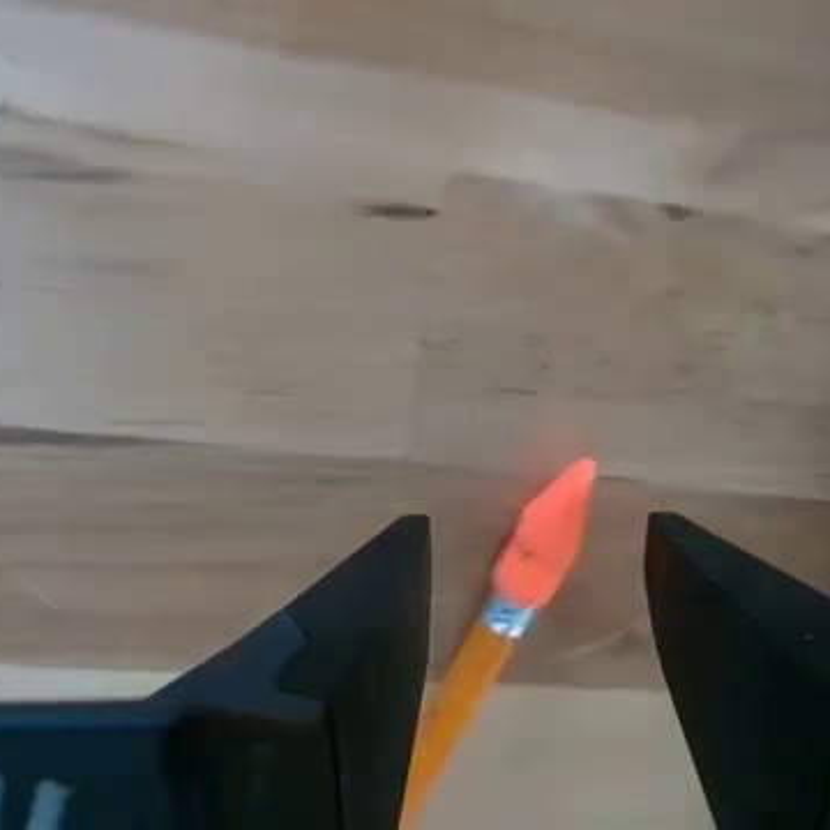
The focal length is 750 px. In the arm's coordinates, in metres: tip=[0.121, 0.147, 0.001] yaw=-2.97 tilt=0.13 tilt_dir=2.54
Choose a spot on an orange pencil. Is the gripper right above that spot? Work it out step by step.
Orange pencil: at (542, 549)
Spot straight below the gripper: (535, 499)
Error right in the picture ~ 0.002 m
Error up in the picture ~ -0.008 m
Picture right, in the arm's axes = (cos(yaw), sin(yaw)) = (cos(-2.97), sin(-2.97)) = (-0.985, -0.171)
Picture up, in the arm's axes = (-sin(yaw), cos(yaw)) = (0.171, -0.985)
Move = error right * picture right + error up * picture up = 0.002 * (-0.985, -0.171) + (-0.008) * (0.171, -0.985) = (-0.003, 0.008) m
Target = tip + move = (0.121, 0.147) + (-0.003, 0.008) = (0.118, 0.155) m
Length of the move = sqrt((-0.003)**2 + 0.008**2) = 0.009 m
Lined up (within 0.02 m)? 0.009 < 0.02, so yes
